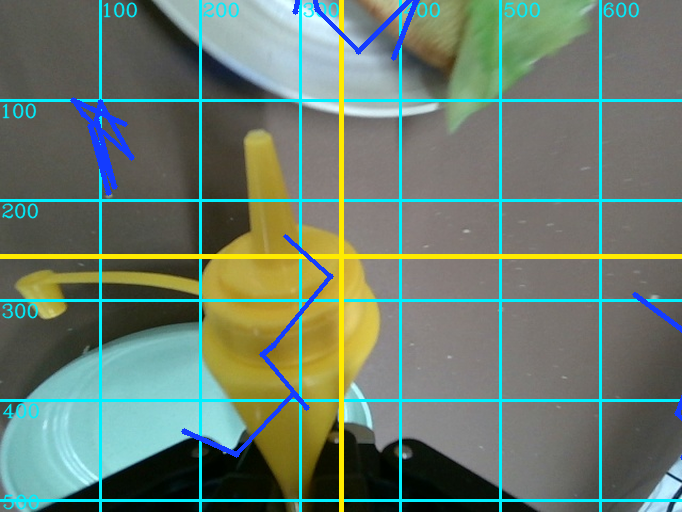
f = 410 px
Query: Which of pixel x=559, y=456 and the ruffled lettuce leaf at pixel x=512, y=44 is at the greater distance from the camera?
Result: pixel x=559, y=456
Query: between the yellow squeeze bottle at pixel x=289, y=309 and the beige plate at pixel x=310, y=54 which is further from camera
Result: beige plate
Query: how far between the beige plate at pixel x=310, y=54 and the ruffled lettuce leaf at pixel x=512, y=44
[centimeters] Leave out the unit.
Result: 7.5
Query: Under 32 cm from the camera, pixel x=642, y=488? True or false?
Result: False.
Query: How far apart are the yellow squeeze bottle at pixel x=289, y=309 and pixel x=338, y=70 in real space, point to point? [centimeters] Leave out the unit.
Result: 10.1
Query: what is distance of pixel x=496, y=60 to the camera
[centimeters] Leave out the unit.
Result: 15.5
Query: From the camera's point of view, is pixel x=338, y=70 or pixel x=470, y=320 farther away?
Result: pixel x=470, y=320
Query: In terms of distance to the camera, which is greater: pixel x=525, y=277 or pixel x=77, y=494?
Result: pixel x=525, y=277
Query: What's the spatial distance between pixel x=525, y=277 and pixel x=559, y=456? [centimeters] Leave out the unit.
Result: 23.1
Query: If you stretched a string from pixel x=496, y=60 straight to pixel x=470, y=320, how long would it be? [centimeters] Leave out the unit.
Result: 16.2
